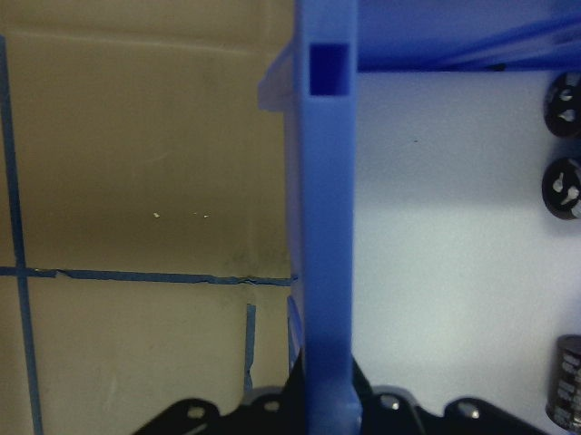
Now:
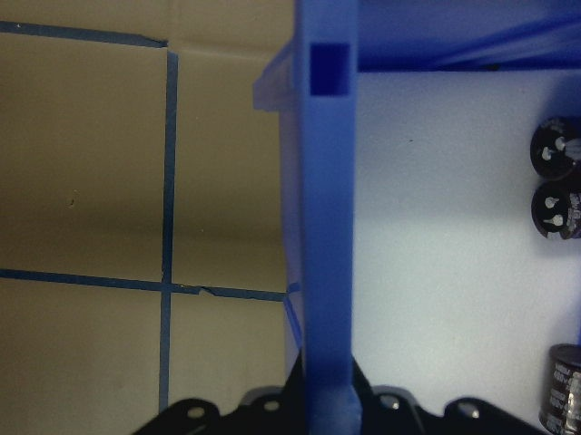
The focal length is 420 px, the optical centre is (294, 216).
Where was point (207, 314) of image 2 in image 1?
[67, 297]
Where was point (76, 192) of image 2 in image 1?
out of view
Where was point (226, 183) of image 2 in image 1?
[70, 165]
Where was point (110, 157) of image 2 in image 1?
out of view
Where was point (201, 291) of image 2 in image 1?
[58, 274]
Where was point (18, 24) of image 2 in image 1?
out of view
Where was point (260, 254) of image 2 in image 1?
[114, 235]
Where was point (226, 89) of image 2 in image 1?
[59, 69]
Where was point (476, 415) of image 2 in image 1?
on the gripper
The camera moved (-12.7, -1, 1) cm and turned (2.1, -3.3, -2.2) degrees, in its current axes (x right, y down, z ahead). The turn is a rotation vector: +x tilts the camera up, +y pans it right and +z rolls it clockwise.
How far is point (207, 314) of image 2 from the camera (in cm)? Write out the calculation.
Same point in image 1: (67, 297)
Lens distortion: small
Without the rotation = (67, 297) rotated by (-2.1, 3.3, 2.2) degrees = (93, 302)
Shift in x = 93 - 207 = -114 px
Pixels from centre = 93 - 294 = -201 px
Depth = (focal length * move right - pixels from centre * move ahead) / shift = (420 * (-12.7) - (-201) * 1) / (-114) = (-5334 - (-201)) / (-114) = -5133 / (-114) = 45.0 cm
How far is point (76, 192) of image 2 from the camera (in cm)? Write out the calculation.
Same point in image 1: out of view, so can't triangulate
Estimated depth ≈ 41.4 cm
